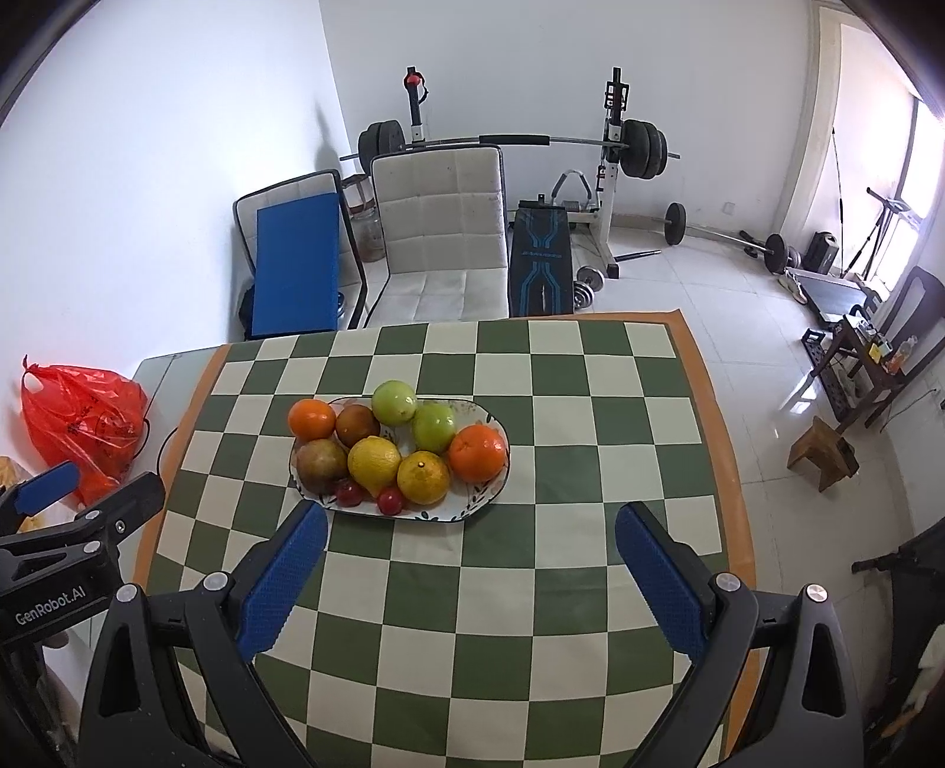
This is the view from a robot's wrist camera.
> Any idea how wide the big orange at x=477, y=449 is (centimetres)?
5.9 cm
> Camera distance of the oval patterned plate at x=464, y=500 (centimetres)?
39.1 cm
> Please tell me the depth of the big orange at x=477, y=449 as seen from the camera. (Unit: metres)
0.376 m
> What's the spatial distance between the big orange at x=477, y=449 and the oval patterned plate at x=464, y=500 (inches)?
2.5 in
